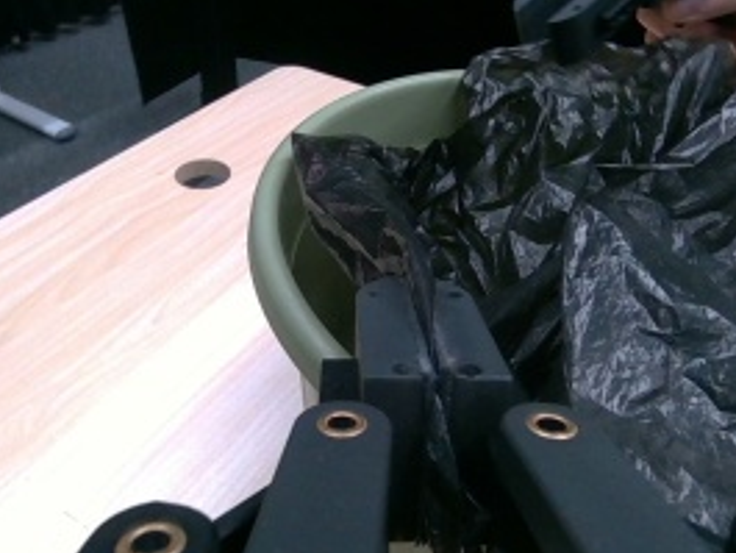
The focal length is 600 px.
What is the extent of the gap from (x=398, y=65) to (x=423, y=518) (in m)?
1.546

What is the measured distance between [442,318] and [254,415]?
28.3 cm

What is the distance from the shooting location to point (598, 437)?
7.0 centimetres

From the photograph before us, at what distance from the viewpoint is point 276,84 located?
0.689m

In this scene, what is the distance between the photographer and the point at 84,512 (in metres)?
0.303

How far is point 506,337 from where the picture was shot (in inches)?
5.68

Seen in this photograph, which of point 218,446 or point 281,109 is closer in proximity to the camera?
point 218,446

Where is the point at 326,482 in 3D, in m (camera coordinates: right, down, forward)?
(-0.004, 0.021, 0.062)

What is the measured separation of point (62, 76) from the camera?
6.766ft

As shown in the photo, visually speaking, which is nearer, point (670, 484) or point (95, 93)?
point (670, 484)

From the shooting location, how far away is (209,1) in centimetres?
154.6

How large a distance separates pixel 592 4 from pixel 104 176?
1.417 feet

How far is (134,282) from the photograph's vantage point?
0.431 metres

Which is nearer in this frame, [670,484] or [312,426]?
[312,426]

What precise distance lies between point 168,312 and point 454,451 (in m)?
0.362

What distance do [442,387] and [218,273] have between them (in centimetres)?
38.3

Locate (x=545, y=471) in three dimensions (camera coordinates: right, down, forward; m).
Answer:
(0.019, 0.021, 0.064)

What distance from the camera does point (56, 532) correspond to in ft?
0.964

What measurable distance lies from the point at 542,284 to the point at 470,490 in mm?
72

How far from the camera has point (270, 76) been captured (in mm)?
704

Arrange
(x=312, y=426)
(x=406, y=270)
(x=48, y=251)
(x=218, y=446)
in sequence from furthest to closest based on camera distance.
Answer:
(x=48, y=251), (x=218, y=446), (x=406, y=270), (x=312, y=426)

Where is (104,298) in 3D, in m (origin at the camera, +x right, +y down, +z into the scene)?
(-0.185, 0.016, 0.416)

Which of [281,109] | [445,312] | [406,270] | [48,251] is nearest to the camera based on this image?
[445,312]
